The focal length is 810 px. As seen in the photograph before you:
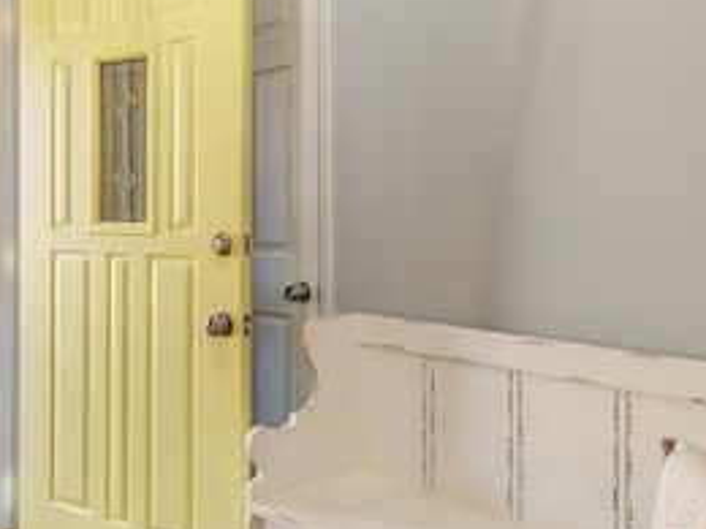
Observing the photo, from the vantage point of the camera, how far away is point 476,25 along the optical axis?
2006 mm

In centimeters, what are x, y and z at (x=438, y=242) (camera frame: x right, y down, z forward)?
(20, -5, 208)

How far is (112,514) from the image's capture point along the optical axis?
230 cm

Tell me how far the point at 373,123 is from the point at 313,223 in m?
0.35

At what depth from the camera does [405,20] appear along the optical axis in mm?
2148

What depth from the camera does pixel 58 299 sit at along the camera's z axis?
239 cm

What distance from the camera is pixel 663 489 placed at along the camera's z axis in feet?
5.03

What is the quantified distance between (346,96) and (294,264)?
515 millimetres

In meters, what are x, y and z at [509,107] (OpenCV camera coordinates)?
(0.34, -0.36, 1.95)

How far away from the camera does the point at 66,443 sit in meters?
2.38

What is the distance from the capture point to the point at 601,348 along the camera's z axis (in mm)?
1749

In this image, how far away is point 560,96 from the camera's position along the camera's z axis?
1869 millimetres

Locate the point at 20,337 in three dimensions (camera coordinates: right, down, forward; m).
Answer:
(-1.09, 0.24, 2.49)

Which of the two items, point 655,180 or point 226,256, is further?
point 226,256

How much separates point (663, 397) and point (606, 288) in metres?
0.26

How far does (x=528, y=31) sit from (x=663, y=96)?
1.15 feet

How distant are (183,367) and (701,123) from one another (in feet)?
4.43

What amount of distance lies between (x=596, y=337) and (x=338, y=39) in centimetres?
109

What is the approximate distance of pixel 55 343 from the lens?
2400 millimetres

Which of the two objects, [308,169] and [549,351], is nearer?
[549,351]
